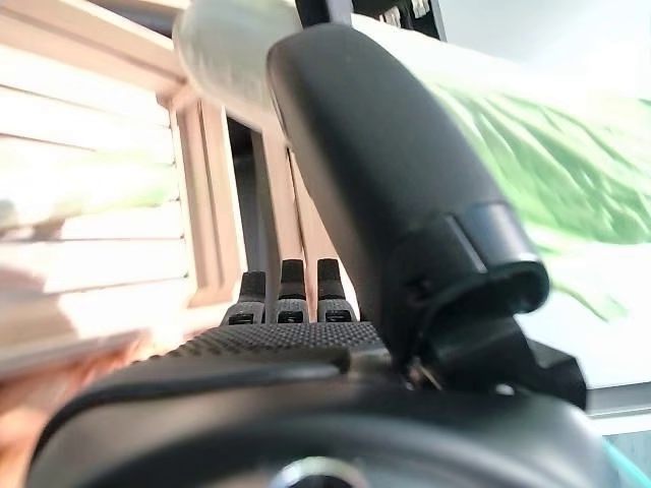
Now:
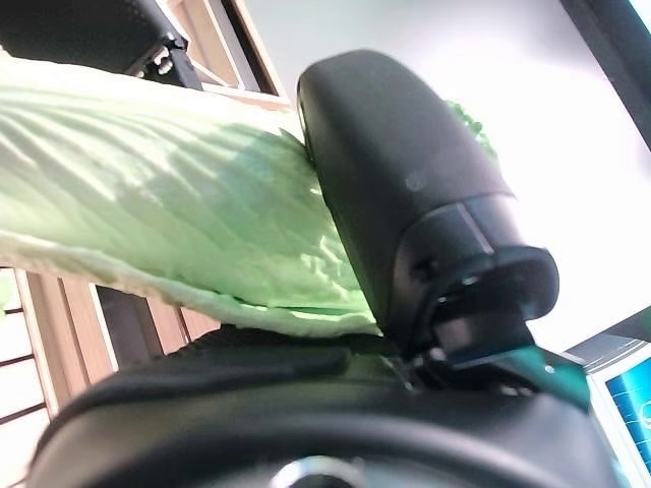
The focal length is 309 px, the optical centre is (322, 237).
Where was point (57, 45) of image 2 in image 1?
out of view
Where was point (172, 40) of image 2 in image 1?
out of view
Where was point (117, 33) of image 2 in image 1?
out of view
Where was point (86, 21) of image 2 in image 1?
out of view
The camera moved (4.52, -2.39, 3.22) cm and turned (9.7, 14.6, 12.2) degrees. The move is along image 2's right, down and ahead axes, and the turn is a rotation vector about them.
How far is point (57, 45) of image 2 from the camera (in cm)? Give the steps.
In image 1: out of view, so can't triangulate
Estimated depth ≈ 16.4 cm
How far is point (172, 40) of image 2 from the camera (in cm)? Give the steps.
In image 1: out of view, so can't triangulate
Estimated depth ≈ 16.3 cm
